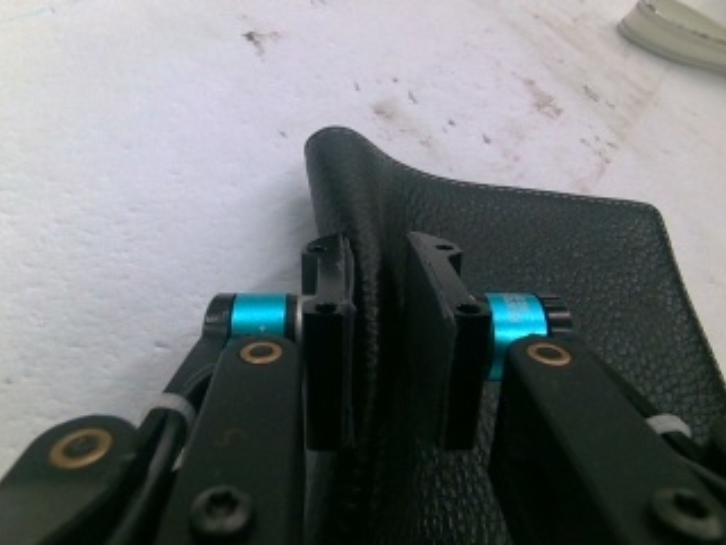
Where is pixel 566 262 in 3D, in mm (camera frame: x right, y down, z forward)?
(59, -3, 147)

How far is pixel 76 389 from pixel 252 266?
4.7cm

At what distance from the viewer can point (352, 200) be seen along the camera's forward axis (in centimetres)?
10.9

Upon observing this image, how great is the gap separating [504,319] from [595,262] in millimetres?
85

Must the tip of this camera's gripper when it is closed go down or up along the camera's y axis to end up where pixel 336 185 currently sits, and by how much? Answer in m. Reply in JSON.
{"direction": "up", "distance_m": 0.028}

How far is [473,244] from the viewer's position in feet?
0.457

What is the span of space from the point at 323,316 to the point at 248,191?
2.70 inches

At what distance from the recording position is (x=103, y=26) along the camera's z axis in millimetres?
146

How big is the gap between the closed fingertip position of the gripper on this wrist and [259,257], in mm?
33

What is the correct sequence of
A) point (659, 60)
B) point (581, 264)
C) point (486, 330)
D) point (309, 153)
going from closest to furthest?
point (486, 330) < point (309, 153) < point (581, 264) < point (659, 60)

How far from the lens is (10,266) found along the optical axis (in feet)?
0.333

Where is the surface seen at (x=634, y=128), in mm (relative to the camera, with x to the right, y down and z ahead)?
(116, -62, 218)

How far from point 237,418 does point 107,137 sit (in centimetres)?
10.2

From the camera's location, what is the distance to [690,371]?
136mm

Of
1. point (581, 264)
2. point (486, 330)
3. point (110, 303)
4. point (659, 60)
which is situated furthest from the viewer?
point (659, 60)

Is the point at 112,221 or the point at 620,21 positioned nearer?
the point at 112,221

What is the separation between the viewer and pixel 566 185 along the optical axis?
181 millimetres

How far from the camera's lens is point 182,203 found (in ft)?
0.408

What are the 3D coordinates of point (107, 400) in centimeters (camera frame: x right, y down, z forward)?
(-5.1, 2.6, 9.5)

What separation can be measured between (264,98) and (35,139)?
0.065 m

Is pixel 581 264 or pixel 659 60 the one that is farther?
pixel 659 60

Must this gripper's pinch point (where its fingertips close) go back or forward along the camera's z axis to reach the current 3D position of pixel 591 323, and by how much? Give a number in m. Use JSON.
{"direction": "forward", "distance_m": 0.021}

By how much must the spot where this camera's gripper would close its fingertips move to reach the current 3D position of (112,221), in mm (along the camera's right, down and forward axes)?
(-63, -20, 1)

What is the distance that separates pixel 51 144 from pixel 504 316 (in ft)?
0.381

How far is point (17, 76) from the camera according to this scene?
0.415 feet

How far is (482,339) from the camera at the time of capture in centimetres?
7.7

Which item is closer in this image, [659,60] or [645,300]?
[645,300]
